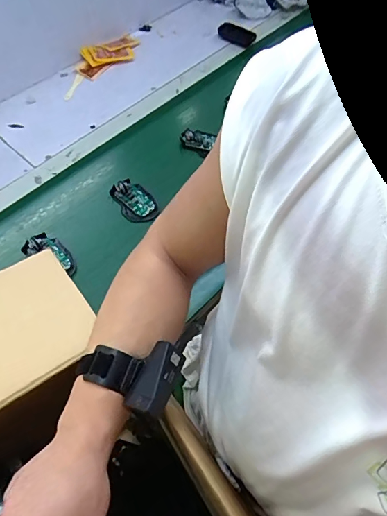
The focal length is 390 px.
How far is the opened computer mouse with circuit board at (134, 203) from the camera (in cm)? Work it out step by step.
Opposite edges: (120, 180), (148, 222)
True size across the line of sight ~ 10.5 cm
Apparent size = sqrt((148 - 120)**2 + (222 - 180)**2) = 50 px
Distance = focal length * true size / apparent size = 390 * 10.5 / 50 = 81.9 cm
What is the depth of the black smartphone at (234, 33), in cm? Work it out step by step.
Opposite edges: (217, 28), (254, 41)
True size across the line of sight ~ 11.2 cm
Apparent size = sqrt((254 - 217)**2 + (41 - 28)**2) = 39 px
Distance = focal length * true size / apparent size = 390 * 11.2 / 39 = 112.0 cm
